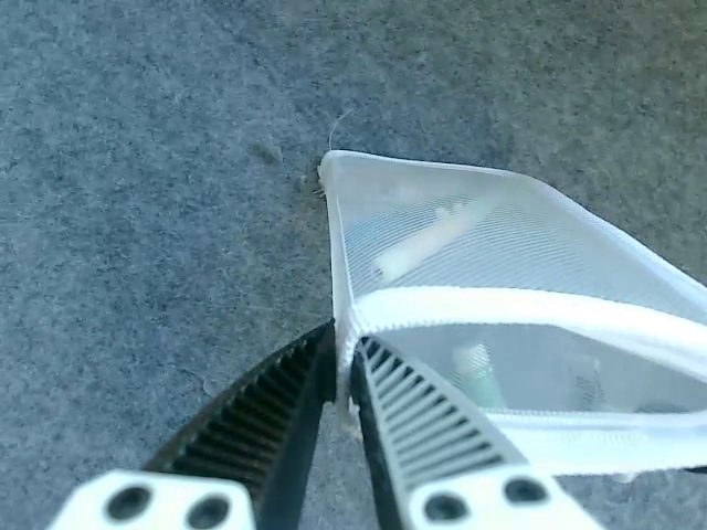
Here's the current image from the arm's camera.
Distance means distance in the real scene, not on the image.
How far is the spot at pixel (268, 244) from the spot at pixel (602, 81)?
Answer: 0.250 meters.
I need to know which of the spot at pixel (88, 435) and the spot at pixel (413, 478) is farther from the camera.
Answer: The spot at pixel (88, 435).
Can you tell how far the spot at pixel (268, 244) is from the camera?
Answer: 0.302 meters.
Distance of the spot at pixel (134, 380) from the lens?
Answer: 0.284 meters.
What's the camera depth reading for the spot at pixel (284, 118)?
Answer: 0.313 meters.
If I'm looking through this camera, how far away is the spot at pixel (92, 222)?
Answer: 0.293 meters.
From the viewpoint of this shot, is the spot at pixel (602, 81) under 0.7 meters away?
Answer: Yes.
